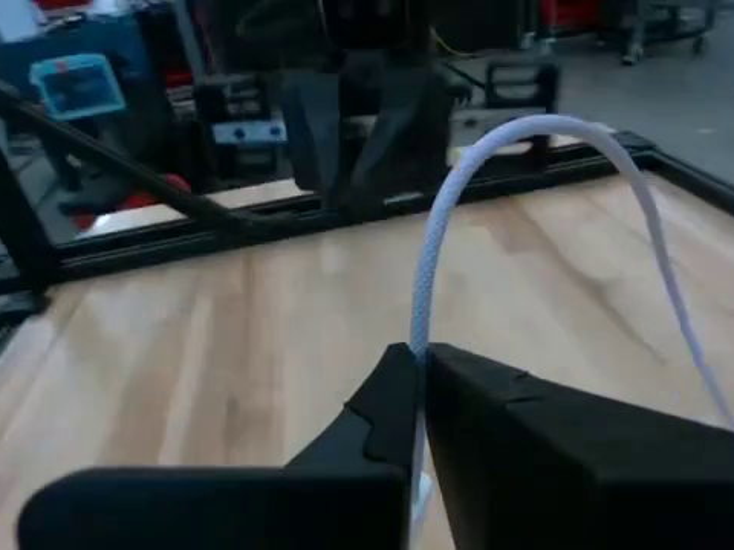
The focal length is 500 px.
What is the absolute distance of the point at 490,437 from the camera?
68mm

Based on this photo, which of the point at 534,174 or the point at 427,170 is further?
the point at 534,174

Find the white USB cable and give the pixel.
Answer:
[427, 260]

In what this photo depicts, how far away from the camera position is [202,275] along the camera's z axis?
1.736 feet

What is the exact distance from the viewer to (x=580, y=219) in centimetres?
52.7

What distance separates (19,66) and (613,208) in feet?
7.83

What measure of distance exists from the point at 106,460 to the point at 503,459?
13.92 inches

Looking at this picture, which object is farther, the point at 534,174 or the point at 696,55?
the point at 696,55

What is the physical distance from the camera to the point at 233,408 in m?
0.36

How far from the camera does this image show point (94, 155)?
0.50 meters

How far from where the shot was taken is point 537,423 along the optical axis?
60 millimetres

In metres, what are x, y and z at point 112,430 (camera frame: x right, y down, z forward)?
(-0.187, 0.114, 0.359)

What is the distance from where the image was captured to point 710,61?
3560 mm

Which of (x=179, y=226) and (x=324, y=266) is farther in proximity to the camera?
(x=179, y=226)

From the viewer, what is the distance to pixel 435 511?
278mm

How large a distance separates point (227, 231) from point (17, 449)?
0.29 metres

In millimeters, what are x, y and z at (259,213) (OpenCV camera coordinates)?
(-129, -74, 592)

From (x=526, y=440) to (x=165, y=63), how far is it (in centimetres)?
252.3
